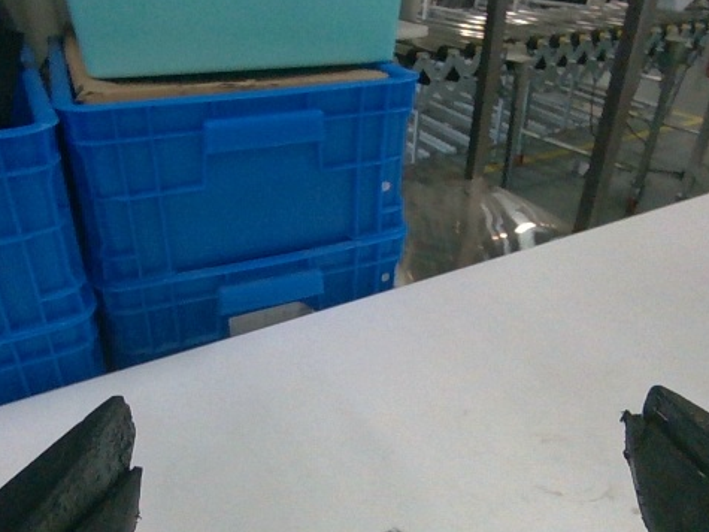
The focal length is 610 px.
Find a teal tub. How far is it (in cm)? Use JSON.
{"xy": [232, 2], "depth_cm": 53.1}
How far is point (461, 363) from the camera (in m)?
0.521
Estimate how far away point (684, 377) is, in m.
0.509
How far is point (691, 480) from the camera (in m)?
0.087
